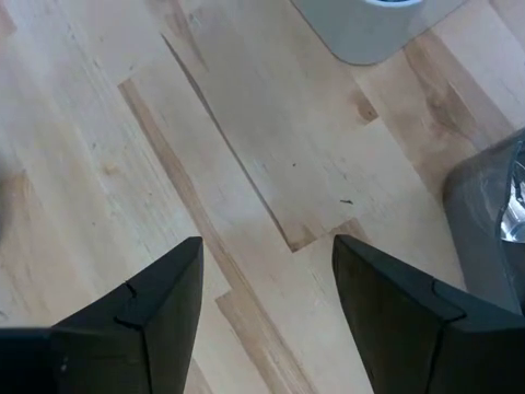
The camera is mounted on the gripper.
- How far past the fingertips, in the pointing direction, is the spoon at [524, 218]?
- 2.8 inches.
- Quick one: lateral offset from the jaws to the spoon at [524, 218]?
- 5.3 inches to the right.
